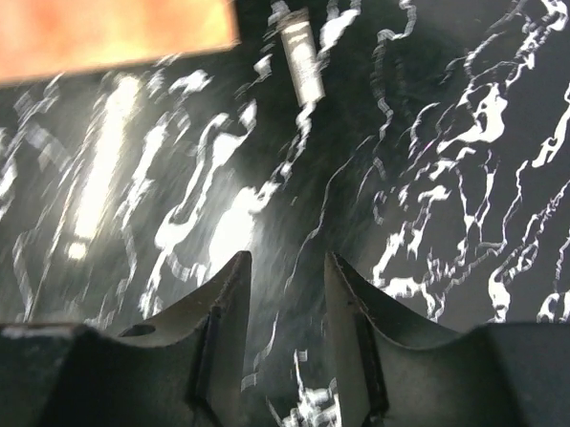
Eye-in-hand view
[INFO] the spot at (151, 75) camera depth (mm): 248
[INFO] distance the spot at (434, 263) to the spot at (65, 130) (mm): 286
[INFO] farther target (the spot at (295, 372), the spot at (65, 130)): spot at (295, 372)
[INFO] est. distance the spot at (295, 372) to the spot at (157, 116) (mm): 229
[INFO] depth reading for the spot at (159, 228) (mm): 277
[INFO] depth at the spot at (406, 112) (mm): 259
